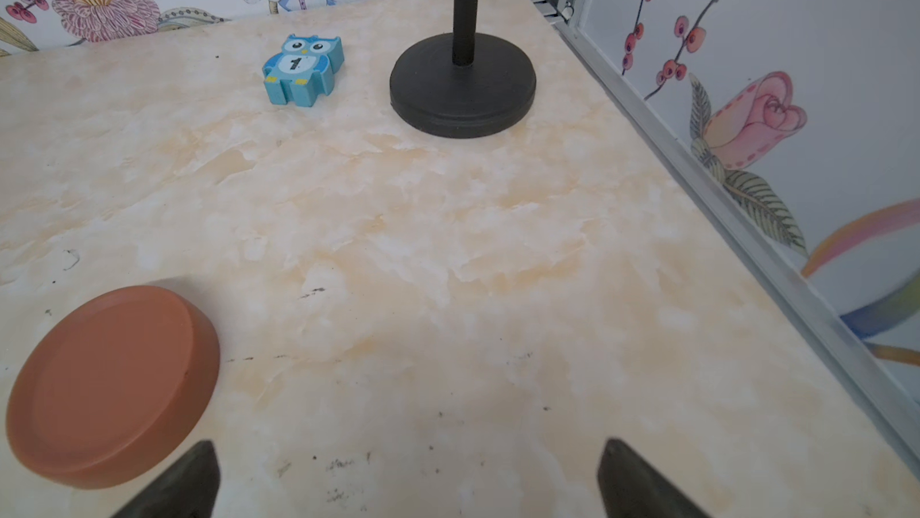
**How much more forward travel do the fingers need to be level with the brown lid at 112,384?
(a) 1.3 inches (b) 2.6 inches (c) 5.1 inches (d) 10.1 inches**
(b)

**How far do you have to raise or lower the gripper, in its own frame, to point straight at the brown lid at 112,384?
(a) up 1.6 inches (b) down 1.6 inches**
(b)

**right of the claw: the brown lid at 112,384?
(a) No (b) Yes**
(a)

